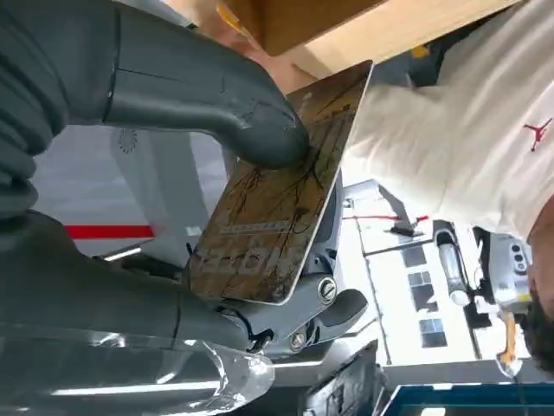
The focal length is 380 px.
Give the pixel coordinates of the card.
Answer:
[275, 198]

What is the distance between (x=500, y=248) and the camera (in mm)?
1602

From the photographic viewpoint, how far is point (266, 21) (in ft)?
0.923

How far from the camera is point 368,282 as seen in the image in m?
5.148

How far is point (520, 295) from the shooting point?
1.550m

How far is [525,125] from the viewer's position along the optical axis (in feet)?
1.759

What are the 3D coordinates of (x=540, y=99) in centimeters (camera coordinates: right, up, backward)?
(38.1, 15.7, -52.4)

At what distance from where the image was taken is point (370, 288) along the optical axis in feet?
16.779

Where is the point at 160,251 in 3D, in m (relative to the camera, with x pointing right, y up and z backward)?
(-0.365, -0.137, -1.187)

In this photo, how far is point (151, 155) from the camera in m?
1.241

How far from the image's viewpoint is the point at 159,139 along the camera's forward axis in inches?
51.18

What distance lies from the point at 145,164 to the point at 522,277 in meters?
1.567
